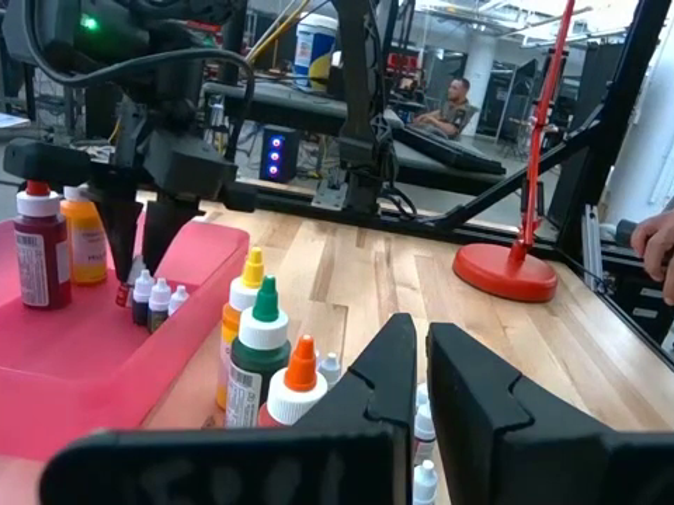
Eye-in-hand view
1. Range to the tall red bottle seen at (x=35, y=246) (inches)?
15.8
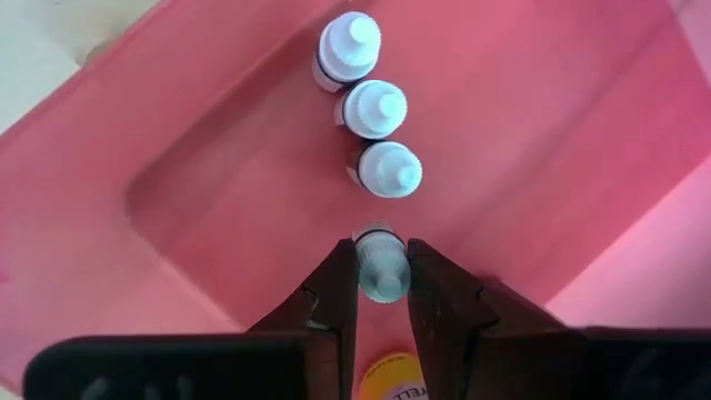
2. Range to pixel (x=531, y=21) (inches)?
5.9
